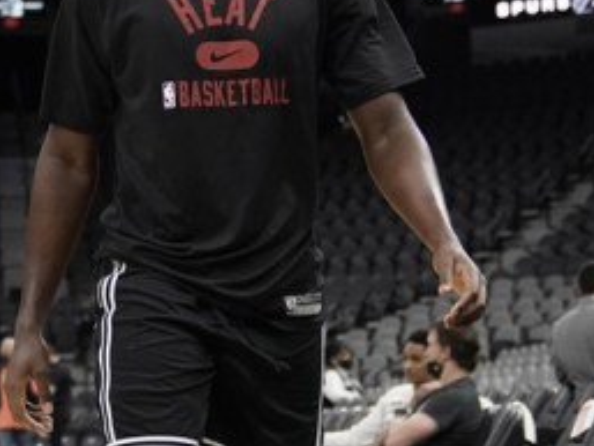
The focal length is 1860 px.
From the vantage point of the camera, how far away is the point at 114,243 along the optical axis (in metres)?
2.77

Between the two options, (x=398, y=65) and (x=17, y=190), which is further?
(x=17, y=190)

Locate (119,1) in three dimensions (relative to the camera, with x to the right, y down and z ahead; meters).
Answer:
(-0.26, -0.33, 2.75)

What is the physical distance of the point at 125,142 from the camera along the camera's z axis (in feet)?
9.14

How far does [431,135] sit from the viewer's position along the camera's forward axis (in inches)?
1001

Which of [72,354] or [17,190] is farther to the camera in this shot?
[17,190]

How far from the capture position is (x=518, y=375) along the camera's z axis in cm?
1505

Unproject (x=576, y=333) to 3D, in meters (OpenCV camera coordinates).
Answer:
(1.21, 0.48, 8.08)

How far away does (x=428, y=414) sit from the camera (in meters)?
7.01

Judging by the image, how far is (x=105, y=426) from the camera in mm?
2658

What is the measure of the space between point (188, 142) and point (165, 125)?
0.14ft

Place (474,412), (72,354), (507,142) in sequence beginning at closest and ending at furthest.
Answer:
(474,412)
(72,354)
(507,142)

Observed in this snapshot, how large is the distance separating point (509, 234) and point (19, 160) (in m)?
7.91

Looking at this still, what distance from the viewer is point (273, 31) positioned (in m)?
2.72

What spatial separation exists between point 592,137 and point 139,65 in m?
21.7

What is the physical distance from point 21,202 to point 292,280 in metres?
22.8

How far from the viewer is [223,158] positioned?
2.69 meters

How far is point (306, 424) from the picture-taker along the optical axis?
2.80 meters

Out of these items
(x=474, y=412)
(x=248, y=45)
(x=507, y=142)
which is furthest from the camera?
(x=507, y=142)

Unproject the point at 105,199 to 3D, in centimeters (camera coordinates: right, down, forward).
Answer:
(-252, -30, 2439)

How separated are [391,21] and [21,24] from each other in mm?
25198

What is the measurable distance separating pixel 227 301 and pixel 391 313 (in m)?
17.5
